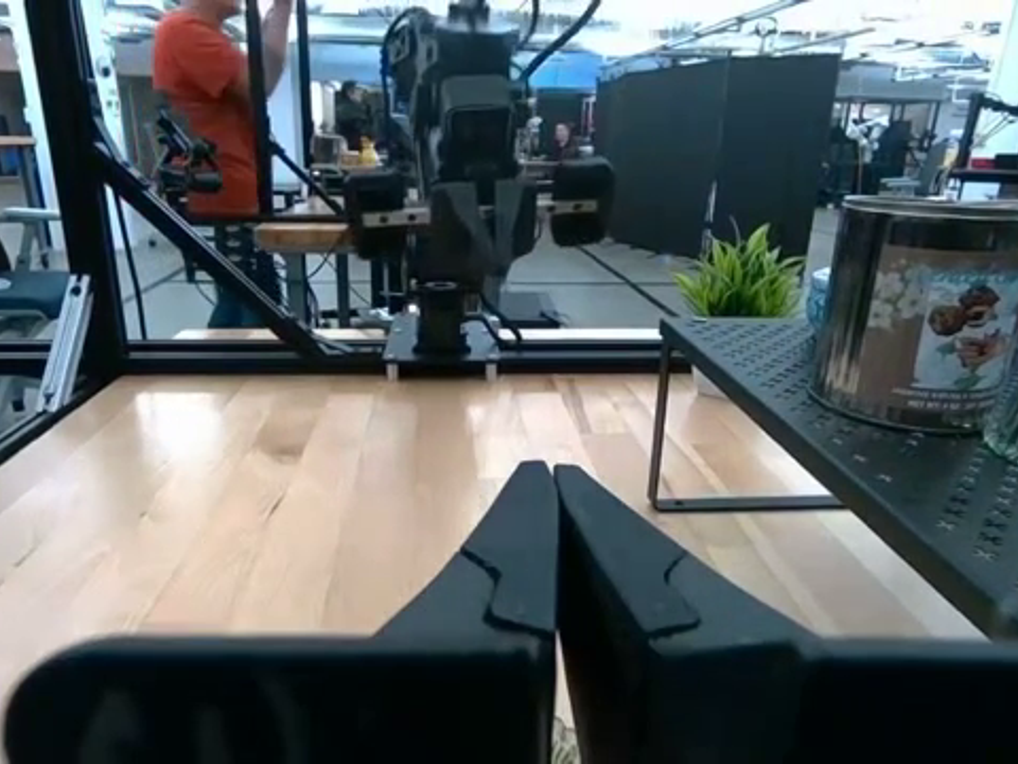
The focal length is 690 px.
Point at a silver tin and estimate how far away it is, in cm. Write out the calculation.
Position in the image: (934, 257)
Edges: (904, 428), (950, 201)
Size in the image = √((950 − 904)² + (428 − 201)²) = 232 px
True size ≈ 9.0 cm
Depth = focal length × true size ÷ size in the image = 690 × 9.0 ÷ 232 = 26.8 cm
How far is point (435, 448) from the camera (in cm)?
58.1
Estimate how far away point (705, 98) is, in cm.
426.1
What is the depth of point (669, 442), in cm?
60.6
